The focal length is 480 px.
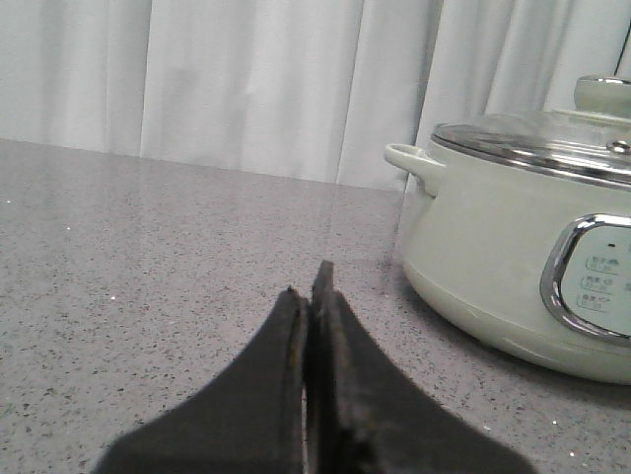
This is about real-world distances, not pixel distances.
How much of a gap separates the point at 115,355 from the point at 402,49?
61.2 cm

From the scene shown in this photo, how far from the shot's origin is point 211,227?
1.670 ft

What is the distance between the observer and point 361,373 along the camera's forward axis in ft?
0.263

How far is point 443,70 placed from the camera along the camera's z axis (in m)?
0.733

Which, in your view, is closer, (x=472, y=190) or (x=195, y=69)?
(x=472, y=190)

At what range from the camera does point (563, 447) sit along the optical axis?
0.254m

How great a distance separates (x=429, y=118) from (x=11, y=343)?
0.634 meters

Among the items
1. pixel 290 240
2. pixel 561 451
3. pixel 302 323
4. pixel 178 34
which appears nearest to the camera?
pixel 302 323

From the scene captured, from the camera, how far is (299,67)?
0.739m

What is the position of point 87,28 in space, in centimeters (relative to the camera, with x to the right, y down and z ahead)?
(-33.4, -27.2, 71.2)

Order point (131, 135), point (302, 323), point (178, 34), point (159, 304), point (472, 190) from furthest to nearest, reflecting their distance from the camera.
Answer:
point (131, 135) > point (178, 34) > point (159, 304) > point (472, 190) > point (302, 323)

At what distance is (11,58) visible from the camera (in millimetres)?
721

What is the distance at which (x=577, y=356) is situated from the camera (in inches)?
11.47

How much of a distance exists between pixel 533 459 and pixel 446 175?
18.0cm

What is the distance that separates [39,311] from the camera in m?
0.314

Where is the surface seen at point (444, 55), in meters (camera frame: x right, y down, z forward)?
(0.191, -0.238, 0.726)

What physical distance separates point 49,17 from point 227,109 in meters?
0.279

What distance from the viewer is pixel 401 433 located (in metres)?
0.062

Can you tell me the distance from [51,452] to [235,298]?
169 mm

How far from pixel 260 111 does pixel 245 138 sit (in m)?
0.051

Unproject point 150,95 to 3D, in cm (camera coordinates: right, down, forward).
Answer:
(-25.5, -18.4, 74.6)

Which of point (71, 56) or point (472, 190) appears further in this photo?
point (71, 56)

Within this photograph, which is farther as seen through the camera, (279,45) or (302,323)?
(279,45)
